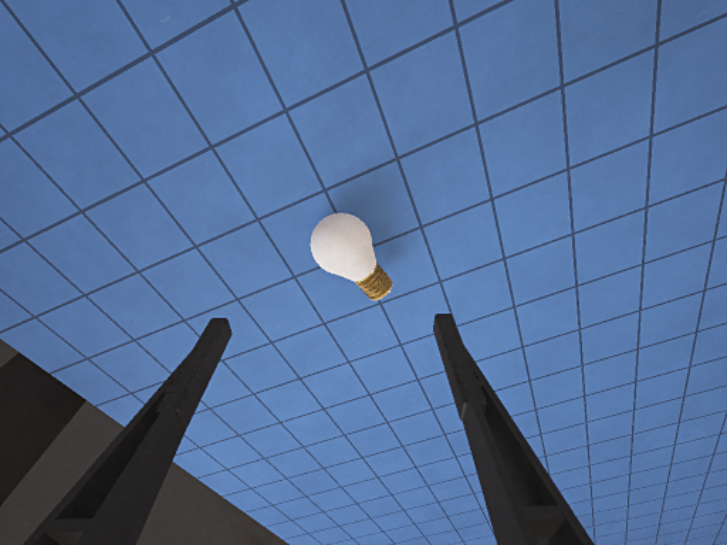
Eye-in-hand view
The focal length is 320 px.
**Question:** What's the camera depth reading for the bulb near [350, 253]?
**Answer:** about 5.9 in

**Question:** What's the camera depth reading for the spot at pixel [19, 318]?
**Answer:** about 7.8 in

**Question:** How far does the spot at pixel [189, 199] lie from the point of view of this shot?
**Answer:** about 6.5 in

